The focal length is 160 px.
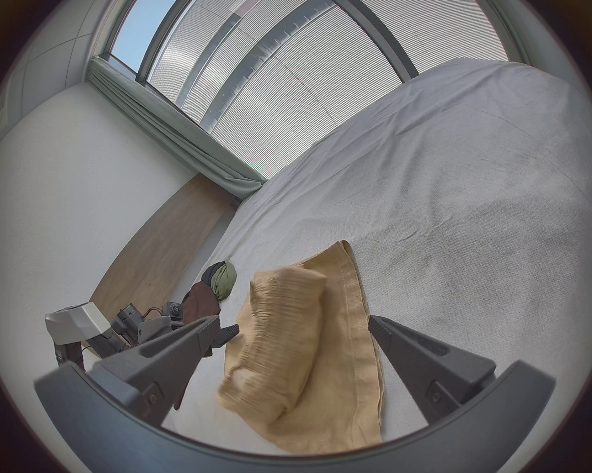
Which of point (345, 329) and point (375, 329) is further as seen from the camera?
point (345, 329)

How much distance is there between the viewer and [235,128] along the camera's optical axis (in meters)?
1.03

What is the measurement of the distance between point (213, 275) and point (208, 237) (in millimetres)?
674

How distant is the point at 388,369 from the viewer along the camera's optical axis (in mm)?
110

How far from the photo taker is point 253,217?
78.8 centimetres

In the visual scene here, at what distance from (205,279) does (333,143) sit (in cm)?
78.8

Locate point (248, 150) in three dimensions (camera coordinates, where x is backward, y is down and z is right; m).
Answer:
(-1.151, -0.671, -0.369)

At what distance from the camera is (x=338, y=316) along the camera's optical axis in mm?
179

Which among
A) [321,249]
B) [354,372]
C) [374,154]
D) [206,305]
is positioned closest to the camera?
[354,372]

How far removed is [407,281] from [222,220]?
4.313ft

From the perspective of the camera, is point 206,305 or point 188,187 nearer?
point 206,305

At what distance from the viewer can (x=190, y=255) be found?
948mm

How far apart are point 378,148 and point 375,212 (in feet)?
0.76

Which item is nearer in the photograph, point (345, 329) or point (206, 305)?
point (345, 329)

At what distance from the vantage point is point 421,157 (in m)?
0.23

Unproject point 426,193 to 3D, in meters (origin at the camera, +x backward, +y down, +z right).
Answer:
(-0.188, -0.061, 0.185)

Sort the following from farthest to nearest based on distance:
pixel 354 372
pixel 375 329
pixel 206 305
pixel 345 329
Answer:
pixel 206 305, pixel 345 329, pixel 354 372, pixel 375 329

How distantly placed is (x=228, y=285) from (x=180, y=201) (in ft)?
3.13

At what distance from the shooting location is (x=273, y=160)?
1202 millimetres

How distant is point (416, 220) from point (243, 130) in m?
1.28

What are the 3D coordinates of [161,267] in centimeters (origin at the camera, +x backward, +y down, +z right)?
(-78.2, 18.5, -80.3)

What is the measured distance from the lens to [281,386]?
0.13 metres

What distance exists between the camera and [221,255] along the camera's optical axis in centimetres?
76.7
